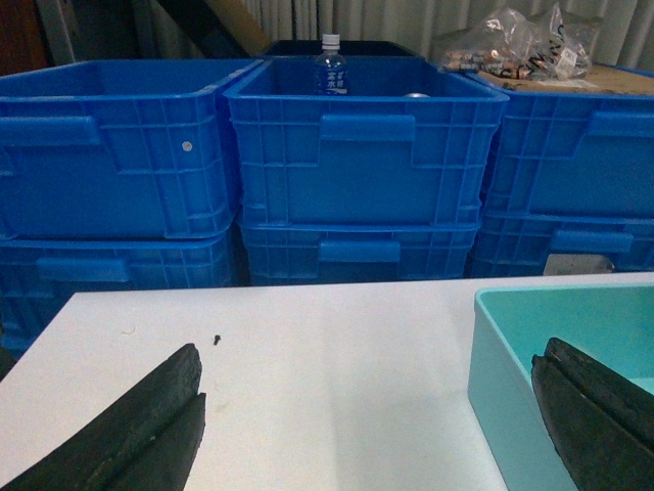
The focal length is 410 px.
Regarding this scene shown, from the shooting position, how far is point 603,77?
2.386 ft

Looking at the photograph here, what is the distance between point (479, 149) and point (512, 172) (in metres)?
0.085

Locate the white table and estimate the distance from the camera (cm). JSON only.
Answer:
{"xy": [307, 359], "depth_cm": 41.0}

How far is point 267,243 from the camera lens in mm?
541

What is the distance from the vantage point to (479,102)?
0.451 metres

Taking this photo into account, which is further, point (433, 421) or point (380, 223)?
point (380, 223)

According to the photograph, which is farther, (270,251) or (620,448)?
(270,251)

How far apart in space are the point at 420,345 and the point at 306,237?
202mm

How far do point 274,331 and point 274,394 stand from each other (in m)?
0.084

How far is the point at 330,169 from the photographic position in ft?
1.612

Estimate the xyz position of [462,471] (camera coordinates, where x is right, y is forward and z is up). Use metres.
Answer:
(0.095, 0.307, -0.159)

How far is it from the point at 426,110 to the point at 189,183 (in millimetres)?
272

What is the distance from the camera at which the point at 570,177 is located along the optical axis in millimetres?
542

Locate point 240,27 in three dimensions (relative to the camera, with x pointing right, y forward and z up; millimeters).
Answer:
(-269, 1197, 663)

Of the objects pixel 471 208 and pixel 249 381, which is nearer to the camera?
pixel 249 381

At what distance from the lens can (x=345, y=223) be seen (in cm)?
53.1

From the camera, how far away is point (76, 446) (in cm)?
6.8

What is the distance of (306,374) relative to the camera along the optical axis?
0.391 meters
